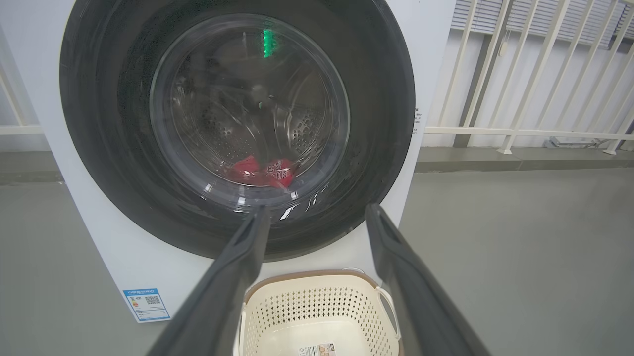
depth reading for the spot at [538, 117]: 160 centimeters
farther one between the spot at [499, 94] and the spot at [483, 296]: the spot at [499, 94]
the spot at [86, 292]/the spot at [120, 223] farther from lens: the spot at [86, 292]
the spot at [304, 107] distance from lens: 44 centimeters
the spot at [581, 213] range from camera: 116 centimeters
